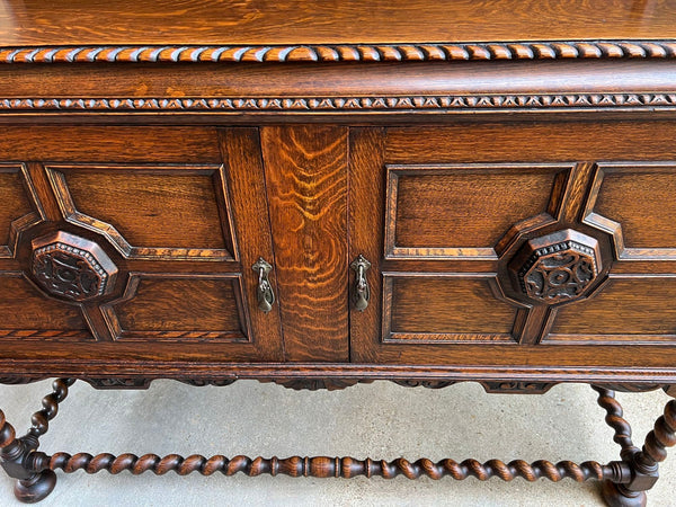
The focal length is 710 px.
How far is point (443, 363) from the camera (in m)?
1.270
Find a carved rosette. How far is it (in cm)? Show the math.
Position in the image: (557, 267)
Opposite edges: (516, 279), (599, 252)
Span in the image = √((599 − 516)² + (279 − 252)²) = 87 px
Actual span ≈ 13.5 cm
Distance = focal length × actual span ÷ span in the image = 710 × 13.5 ÷ 87 = 110.2 cm
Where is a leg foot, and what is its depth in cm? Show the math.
Position in the image: (35, 487)
Opposite edges: (15, 496), (55, 477)
Span in the image = √((55 − 15)² + (496 − 477)²) = 44 px
Actual span ≈ 10.2 cm
Distance = focal length × actual span ÷ span in the image = 710 × 10.2 ÷ 44 = 164.6 cm
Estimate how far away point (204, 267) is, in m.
1.157
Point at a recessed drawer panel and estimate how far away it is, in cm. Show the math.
Position in the image: (151, 207)
Opposite edges: (52, 183), (230, 225)
Span in the image = √((230 − 52)² + (225 − 183)²) = 183 px
Actual span ≈ 28.3 cm
Distance = focal length × actual span ÷ span in the image = 710 × 28.3 ÷ 183 = 109.8 cm
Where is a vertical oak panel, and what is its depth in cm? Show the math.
Position in the image: (367, 234)
Opposite edges: (367, 129), (367, 361)
Span in the image = 361 − 129 = 232 px
Actual span ≈ 35.6 cm
Distance = focal length × actual span ÷ span in the image = 710 × 35.6 ÷ 232 = 108.9 cm
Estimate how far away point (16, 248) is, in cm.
113.8
